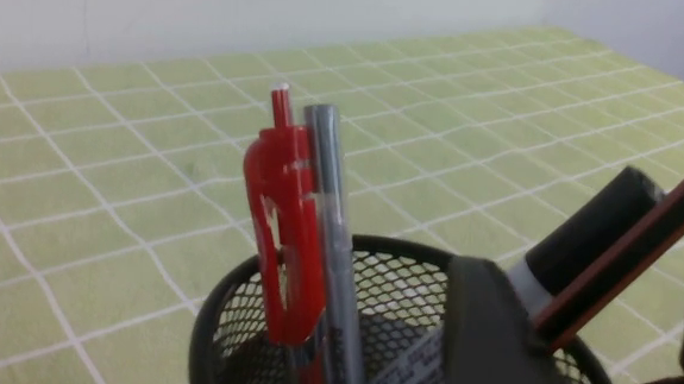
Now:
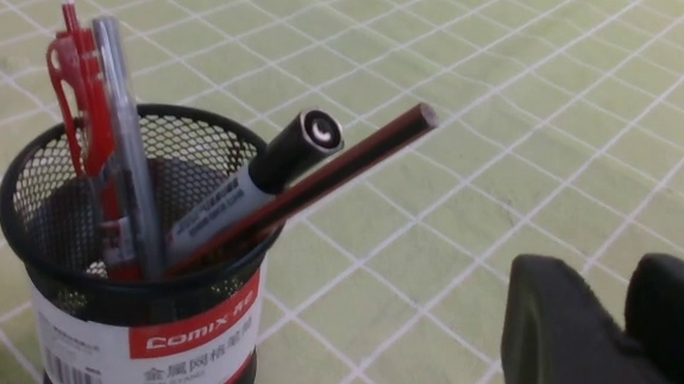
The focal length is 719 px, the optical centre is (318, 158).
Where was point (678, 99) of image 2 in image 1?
out of view
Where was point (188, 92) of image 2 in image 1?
[389, 227]
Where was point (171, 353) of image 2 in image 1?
out of view
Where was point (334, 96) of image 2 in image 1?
hidden
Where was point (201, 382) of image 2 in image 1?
out of view
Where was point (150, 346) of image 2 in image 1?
out of view
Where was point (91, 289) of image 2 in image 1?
out of view
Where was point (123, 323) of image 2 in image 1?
out of view
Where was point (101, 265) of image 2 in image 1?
out of view
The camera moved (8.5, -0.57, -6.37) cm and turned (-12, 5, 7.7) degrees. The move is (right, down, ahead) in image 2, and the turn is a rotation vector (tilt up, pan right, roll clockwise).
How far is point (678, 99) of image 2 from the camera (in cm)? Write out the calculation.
In image 1: out of view, so can't triangulate
Depth ≈ 51.1 cm
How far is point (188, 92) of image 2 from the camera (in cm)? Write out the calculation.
In image 1: (389, 227)
Lens distortion: small
With the camera's turn undone = (389, 227) rotated by (12, -5, -7.7) degrees = (325, 70)
Disparity in x = 325 − 188 = 137 px
Pixels from centre = 325 − 318 = 7 px
Depth = (focal length × move right − pixels from centre × move ahead) ÷ disparity = (719 × 8.5 − 7 × (-6.37)) ÷ 137 = (6111.5 − (-44.59)) ÷ 137 = 6156.09 ÷ 137 = 44.9 cm
